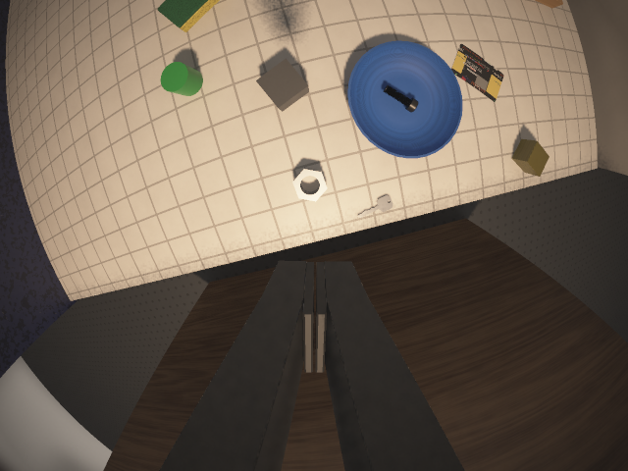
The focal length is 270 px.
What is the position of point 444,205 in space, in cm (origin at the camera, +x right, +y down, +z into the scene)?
(19.1, -4.4, 36.1)

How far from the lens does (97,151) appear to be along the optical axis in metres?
0.327

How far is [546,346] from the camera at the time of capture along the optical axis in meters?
0.394

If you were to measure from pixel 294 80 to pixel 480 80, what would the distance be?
0.881 feet

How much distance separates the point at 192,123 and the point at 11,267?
501mm

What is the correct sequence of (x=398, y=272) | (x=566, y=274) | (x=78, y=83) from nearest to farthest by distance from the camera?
(x=78, y=83)
(x=398, y=272)
(x=566, y=274)

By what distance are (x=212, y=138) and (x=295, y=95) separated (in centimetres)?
13.1

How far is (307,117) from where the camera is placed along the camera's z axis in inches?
12.64

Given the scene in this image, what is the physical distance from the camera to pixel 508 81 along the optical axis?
0.288 m

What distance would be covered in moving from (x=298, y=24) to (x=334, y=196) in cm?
24.3

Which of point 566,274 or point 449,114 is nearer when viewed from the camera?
point 449,114

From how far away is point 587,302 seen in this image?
52.61 inches

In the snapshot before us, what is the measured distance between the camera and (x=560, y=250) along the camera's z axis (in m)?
1.164

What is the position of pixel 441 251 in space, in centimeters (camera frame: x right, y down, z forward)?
(46.7, 5.9, 91.0)

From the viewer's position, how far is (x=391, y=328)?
0.643m

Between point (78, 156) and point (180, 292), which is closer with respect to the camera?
point (78, 156)

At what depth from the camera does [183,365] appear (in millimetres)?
684
